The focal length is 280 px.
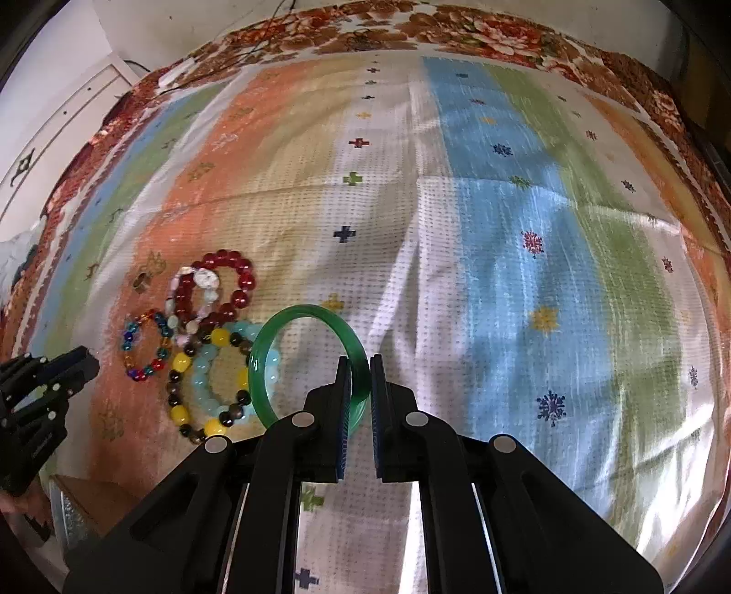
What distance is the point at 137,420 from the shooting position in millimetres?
151

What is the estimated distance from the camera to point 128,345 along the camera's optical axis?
180 mm

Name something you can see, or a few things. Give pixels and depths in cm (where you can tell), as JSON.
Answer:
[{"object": "striped cloth", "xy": [502, 238], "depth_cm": 18.3}, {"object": "green bangle", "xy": [273, 329]}]

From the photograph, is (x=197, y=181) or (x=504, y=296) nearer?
(x=504, y=296)

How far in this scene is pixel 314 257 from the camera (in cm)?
19.3

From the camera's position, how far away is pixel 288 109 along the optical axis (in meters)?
0.302

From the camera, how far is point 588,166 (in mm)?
219

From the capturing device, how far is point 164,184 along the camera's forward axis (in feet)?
0.893

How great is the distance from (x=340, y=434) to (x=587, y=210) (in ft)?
0.897

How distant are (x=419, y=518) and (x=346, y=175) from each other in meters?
0.252

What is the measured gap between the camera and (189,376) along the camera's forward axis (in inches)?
6.49

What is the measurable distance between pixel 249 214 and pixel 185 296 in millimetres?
88

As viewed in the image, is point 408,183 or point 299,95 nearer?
point 408,183

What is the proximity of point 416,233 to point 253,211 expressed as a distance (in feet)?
0.454

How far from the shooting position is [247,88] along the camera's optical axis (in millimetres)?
369

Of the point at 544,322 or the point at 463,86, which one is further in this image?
the point at 463,86

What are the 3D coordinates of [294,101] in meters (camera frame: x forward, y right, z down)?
(0.312, -0.097, -0.275)

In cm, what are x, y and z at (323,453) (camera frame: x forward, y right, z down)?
(6.3, -1.0, 3.9)
